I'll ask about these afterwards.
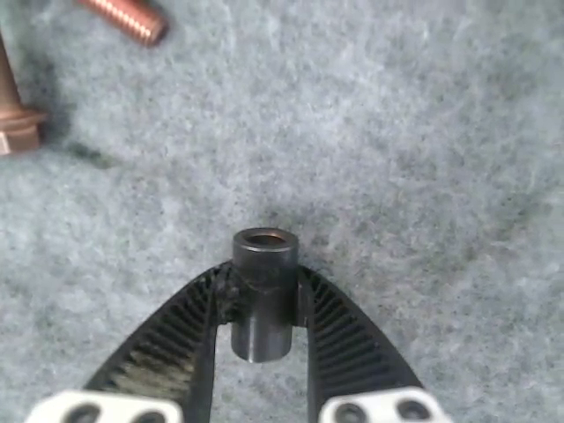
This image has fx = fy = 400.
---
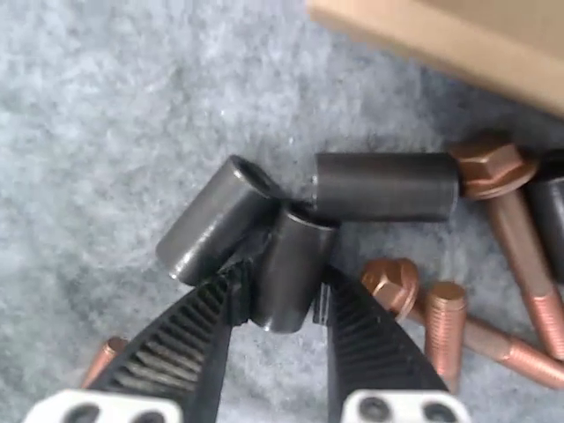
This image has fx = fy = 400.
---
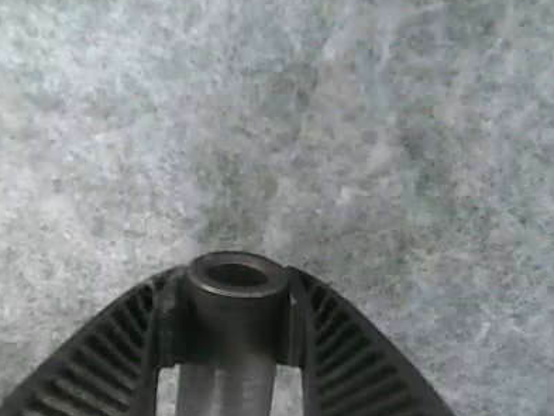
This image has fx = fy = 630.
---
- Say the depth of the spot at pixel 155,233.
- 13.5 centimetres
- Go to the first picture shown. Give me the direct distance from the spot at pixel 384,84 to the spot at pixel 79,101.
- 8.9 centimetres
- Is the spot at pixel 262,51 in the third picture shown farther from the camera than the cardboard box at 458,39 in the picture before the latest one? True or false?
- true
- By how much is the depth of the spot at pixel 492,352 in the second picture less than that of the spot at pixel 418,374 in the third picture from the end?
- 2.1 centimetres
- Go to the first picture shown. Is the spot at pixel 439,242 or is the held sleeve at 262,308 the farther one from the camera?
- the spot at pixel 439,242
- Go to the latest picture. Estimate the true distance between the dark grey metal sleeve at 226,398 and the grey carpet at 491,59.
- 8.3 centimetres
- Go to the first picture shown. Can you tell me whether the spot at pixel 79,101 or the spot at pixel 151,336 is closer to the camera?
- the spot at pixel 151,336
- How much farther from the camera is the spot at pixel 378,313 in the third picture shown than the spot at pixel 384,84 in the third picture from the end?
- 2.1 centimetres
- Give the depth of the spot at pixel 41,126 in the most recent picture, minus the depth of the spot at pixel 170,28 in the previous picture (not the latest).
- 2.7 centimetres
